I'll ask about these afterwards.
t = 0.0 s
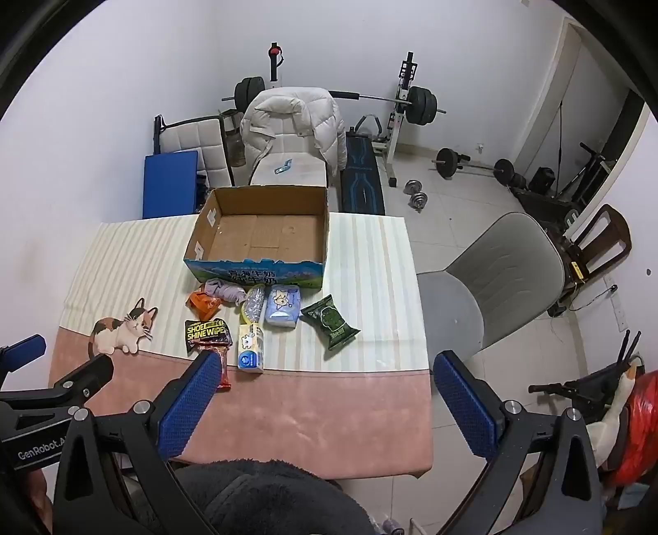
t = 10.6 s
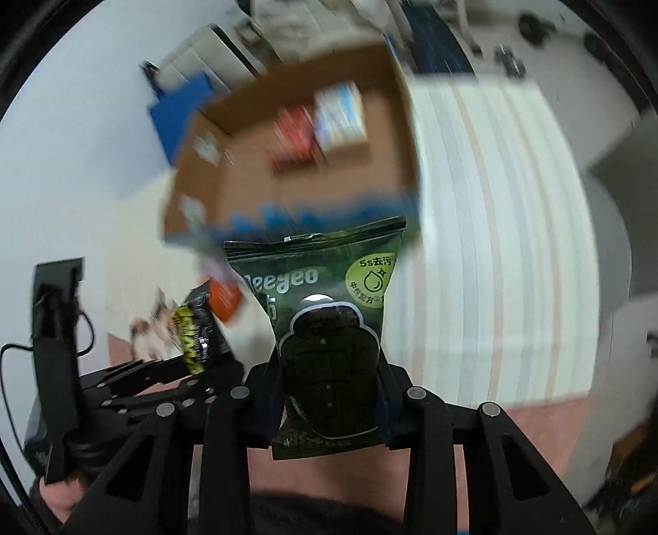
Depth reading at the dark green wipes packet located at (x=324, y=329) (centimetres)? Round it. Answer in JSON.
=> {"estimate_cm": 9}
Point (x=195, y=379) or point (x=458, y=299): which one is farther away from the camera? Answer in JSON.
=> {"estimate": "point (x=458, y=299)"}
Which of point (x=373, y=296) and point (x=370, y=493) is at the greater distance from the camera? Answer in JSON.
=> {"estimate": "point (x=370, y=493)"}
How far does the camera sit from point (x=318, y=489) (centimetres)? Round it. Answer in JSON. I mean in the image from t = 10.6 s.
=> {"estimate_cm": 29}
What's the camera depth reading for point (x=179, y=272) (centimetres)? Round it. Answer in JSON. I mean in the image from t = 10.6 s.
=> {"estimate_cm": 45}
